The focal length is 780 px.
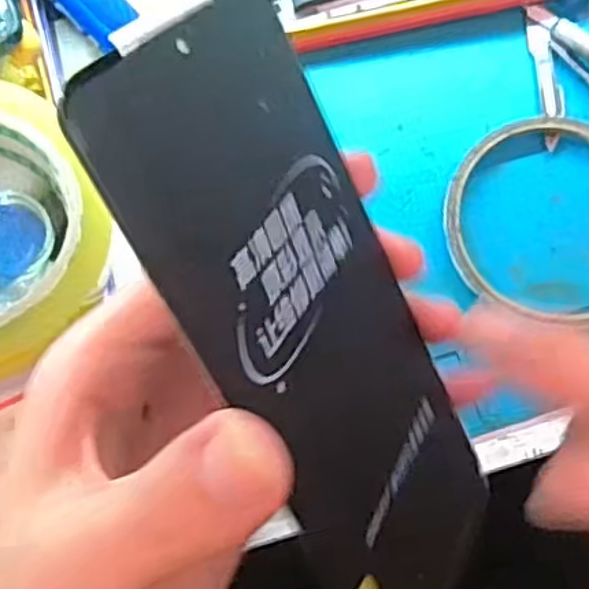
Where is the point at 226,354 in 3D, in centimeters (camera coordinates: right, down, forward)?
(-1.3, 1.1, 14.7)

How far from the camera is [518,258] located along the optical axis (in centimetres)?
30.8

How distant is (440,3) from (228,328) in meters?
0.228

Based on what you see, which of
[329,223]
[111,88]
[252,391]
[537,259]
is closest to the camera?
[111,88]

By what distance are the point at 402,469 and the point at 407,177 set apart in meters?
0.151

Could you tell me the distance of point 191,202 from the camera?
142mm

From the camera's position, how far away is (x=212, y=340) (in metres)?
0.144

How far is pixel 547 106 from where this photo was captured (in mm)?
317

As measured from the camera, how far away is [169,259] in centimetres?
13.7

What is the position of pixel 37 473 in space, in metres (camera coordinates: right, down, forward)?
(-0.061, 0.042, 0.187)

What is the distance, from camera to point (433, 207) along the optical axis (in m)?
0.309

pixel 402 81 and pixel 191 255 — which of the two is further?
pixel 402 81

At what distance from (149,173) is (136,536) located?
69 mm

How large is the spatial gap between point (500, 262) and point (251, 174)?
6.85 inches

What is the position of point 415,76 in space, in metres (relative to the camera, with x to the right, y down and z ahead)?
(0.051, -0.092, 0.325)

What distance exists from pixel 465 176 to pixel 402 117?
0.124 ft

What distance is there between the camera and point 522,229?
0.311 m

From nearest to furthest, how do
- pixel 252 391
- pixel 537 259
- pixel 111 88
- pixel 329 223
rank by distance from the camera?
1. pixel 111 88
2. pixel 252 391
3. pixel 329 223
4. pixel 537 259

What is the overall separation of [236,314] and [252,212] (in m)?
0.021

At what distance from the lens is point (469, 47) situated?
0.326 metres

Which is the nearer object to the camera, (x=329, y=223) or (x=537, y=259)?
(x=329, y=223)

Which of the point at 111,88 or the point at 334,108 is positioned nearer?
the point at 111,88

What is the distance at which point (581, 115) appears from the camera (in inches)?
12.48
